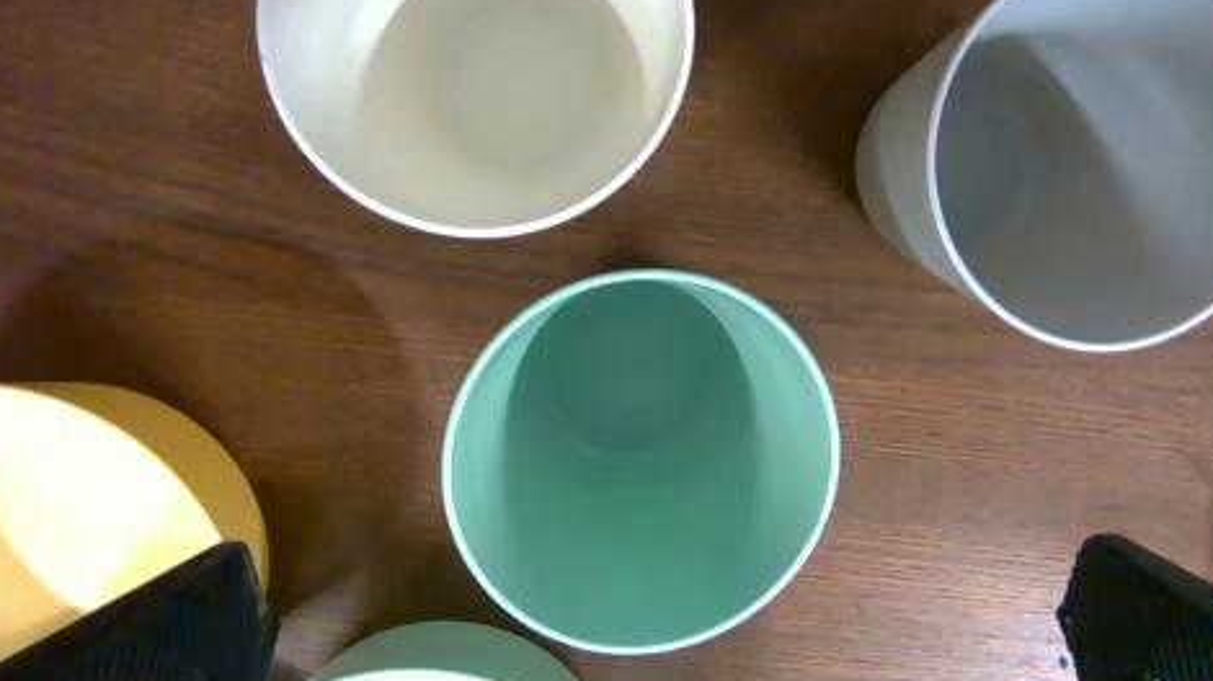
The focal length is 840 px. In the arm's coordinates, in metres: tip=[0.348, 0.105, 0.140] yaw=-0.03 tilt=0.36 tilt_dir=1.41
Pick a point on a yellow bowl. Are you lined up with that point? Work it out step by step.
Yellow bowl: at (40, 491)
Spot straight below the gripper: (645, 356)
Offset right in the picture: about -0.172 m
Offset up in the picture: about -0.039 m
Picture right, in the arm's axes = (cos(yaw), sin(yaw)) = (cos(-0.03), sin(-0.03)) = (1.000, -0.030)
Picture up, in the arm's axes = (-sin(yaw), cos(yaw)) = (0.030, 1.000)
Move = offset right * picture right + offset up * picture up = -0.172 * (1.000, -0.030) + (-0.039) * (0.030, 1.000) = (-0.173, -0.034) m
Target = tip + move = (0.348, 0.105) + (-0.173, -0.034) = (0.175, 0.071) m
Length of the move = sqrt((-0.173)^2 + (-0.034)^2) = 0.176 m
Lined up (within 0.02 m)? 0.176 >= 0.02, so no
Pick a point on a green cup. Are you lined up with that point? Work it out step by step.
Green cup: at (641, 442)
Spot straight below the gripper: (645, 356)
Offset right in the picture: about -0.001 m
Offset up in the picture: about -0.025 m
Picture right, in the arm's axes = (cos(yaw), sin(yaw)) = (cos(-0.03), sin(-0.03)) = (1.000, -0.030)
Picture up, in the arm's axes = (-sin(yaw), cos(yaw)) = (0.030, 1.000)
Move = offset right * picture right + offset up * picture up = -0.001 * (1.000, -0.030) + (-0.025) * (0.030, 1.000) = (-0.002, -0.025) m
Target = tip + move = (0.348, 0.105) + (-0.002, -0.025) = (0.346, 0.080) m
Length of the move = sqrt((-0.002)^2 + (-0.025)^2) = 0.025 m
Lined up (within 0.02 m)? 0.025 >= 0.02, so no
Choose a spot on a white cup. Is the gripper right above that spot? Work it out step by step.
White cup: at (476, 27)
Spot straight below the gripper: (645, 356)
Offset right in the picture: about -0.047 m
Offset up in the picture: about 0.092 m
Picture right, in the arm's axes = (cos(yaw), sin(yaw)) = (cos(-0.03), sin(-0.03)) = (1.000, -0.030)
Picture up, in the arm's axes = (-sin(yaw), cos(yaw)) = (0.030, 1.000)
Move = offset right * picture right + offset up * picture up = -0.047 * (1.000, -0.030) + 0.092 * (0.030, 1.000) = (-0.044, 0.093) m
Target = tip + move = (0.348, 0.105) + (-0.044, 0.093) = (0.304, 0.198) m
Length of the move = sqrt((-0.044)^2 + 0.093^2) = 0.103 m
Lined up (within 0.02 m)? 0.103 >= 0.02, so no
